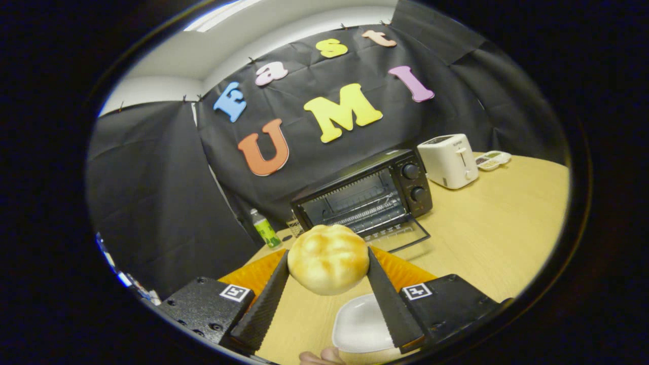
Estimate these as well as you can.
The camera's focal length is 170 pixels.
Input: Depth-wise, point (421, 199) or point (205, 191): which comes first? Answer in JSON.
Output: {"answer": "point (421, 199)"}
Input: Depth reading at point (230, 122), in cm? Answer in JSON.
Output: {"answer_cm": 88.2}
Input: camera to point (429, 89) distance pls
Report lengths in cm. Answer in JSON.
Output: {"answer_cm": 64.0}
